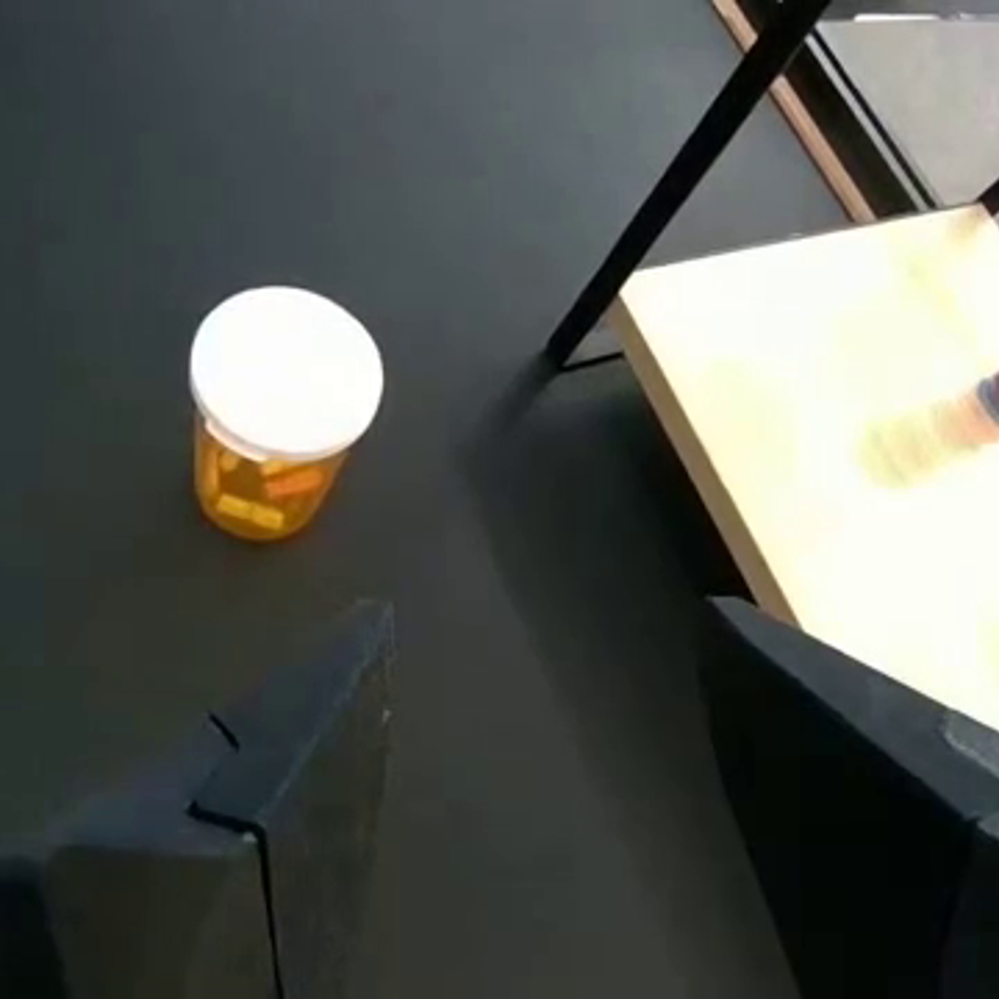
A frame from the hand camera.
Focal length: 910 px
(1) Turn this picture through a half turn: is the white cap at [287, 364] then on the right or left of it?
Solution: right
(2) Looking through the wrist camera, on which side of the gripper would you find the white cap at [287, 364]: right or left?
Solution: left
